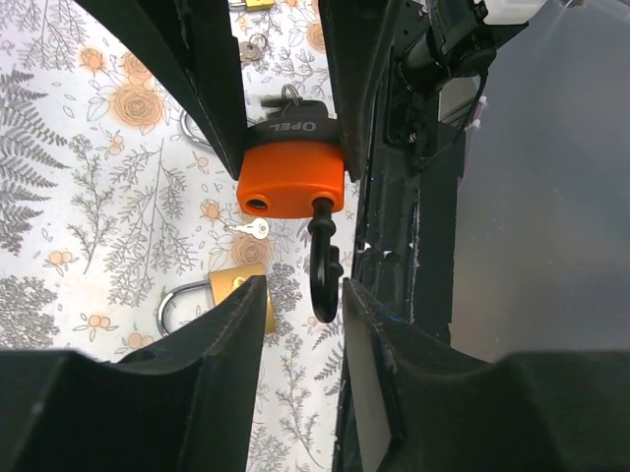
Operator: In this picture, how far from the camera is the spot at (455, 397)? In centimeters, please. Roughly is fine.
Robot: ~4 centimeters
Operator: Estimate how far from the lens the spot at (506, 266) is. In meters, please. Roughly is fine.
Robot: ~0.48 meters
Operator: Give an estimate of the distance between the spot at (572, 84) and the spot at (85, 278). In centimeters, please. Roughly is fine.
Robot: ~70 centimeters
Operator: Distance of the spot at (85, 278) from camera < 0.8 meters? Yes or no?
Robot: yes
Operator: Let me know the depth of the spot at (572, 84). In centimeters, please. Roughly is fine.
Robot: ~58 centimeters
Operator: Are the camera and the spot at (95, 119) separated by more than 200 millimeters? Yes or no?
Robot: yes
